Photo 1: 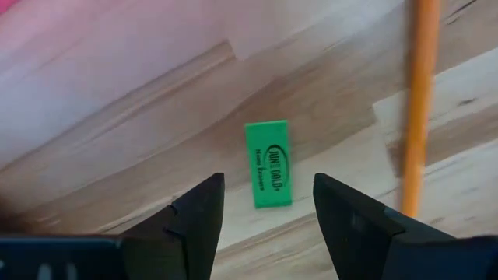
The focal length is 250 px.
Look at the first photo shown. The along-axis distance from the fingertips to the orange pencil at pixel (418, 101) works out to 2.2 cm.
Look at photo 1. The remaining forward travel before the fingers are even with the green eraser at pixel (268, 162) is 2.2 cm.
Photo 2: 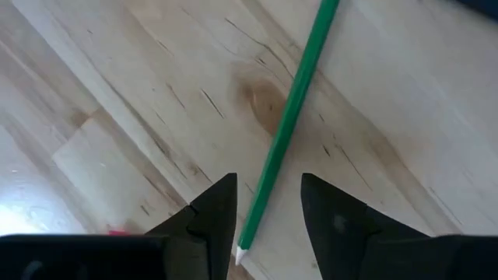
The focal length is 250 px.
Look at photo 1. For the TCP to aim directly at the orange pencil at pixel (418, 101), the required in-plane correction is 6.9 cm to the right and 3.3 cm up.
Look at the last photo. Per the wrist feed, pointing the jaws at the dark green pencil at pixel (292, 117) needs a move up.
